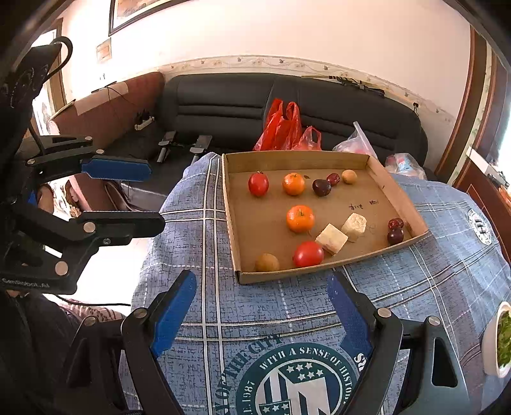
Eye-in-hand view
Quick check: width of the fruit at (300, 216)? [centimetres] Tell me briefly.
Answer: Close to 3.5 cm.
Distance of the fruit at (300, 216) from the lens? [centimetres] Tell me briefly.
Answer: Roughly 23.6 cm.
Quick one: depth of the cardboard tray? [centimetres] Tell me briefly.
Answer: Looks like 25.6 cm.
